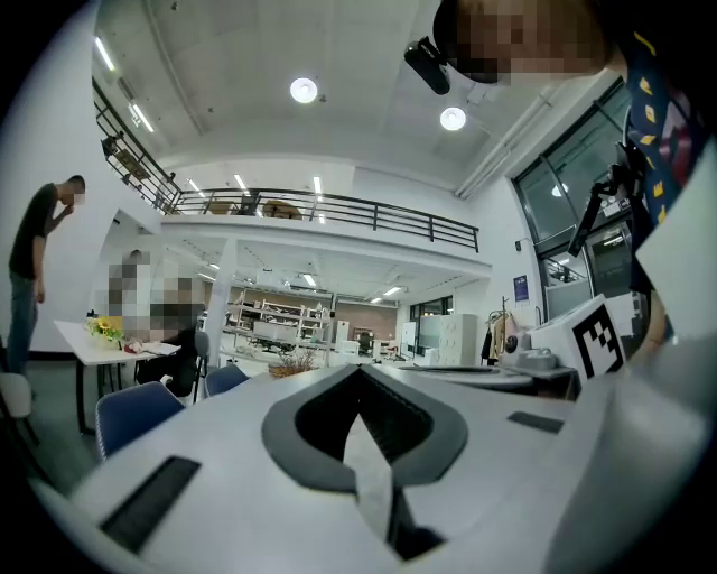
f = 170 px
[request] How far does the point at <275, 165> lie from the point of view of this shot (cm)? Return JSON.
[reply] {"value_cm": 397.7}
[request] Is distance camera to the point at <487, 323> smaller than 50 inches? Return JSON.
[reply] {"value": false}
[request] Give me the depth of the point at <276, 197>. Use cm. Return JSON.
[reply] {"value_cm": 327.3}
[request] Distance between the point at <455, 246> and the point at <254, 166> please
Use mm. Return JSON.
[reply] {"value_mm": 5848}
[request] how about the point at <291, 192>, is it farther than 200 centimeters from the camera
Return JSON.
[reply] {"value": true}
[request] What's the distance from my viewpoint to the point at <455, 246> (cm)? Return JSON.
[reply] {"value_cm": 342.2}
